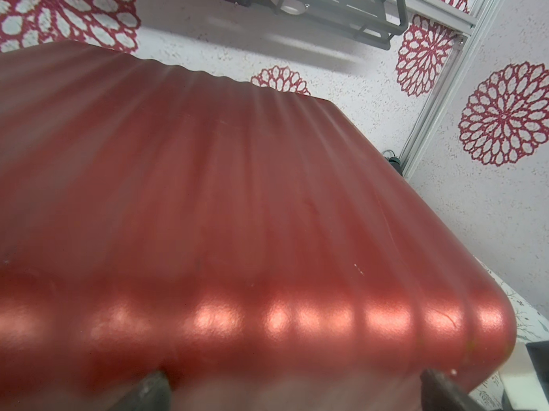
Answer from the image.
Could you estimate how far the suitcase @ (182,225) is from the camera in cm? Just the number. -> 13.1
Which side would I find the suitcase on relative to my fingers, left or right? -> left
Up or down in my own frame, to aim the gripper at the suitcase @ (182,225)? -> up
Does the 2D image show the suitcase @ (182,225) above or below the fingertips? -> above
